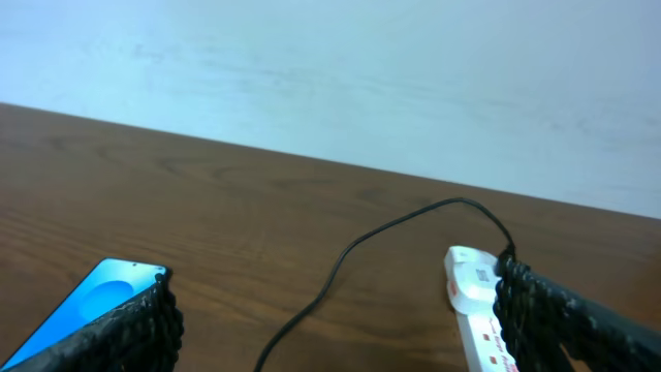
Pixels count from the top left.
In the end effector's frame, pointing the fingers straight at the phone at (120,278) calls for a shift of 21.0 centimetres to the left and 15.4 centimetres down.
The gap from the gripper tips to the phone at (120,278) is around 32.3 centimetres.
